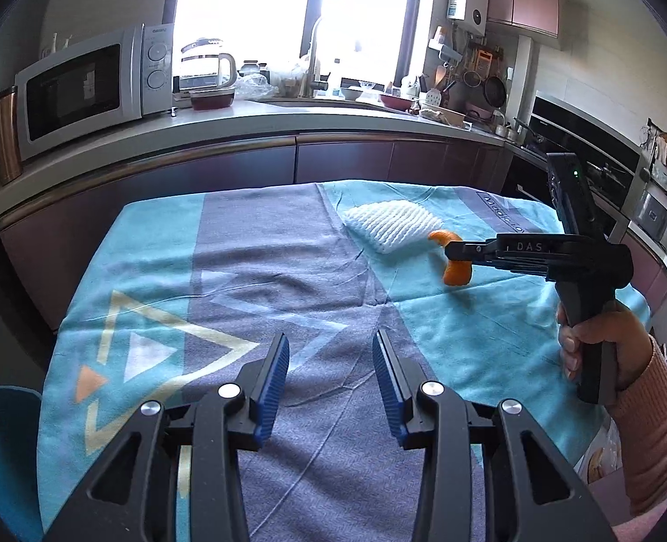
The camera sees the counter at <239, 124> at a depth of 45.5 cm.
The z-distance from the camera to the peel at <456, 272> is 25.0 cm.
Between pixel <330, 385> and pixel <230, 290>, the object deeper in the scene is pixel <230, 290>.
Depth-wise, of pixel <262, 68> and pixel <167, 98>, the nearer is pixel <167, 98>.
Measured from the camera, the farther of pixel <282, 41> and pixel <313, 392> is pixel <282, 41>.
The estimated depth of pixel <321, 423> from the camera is 14.1 cm.
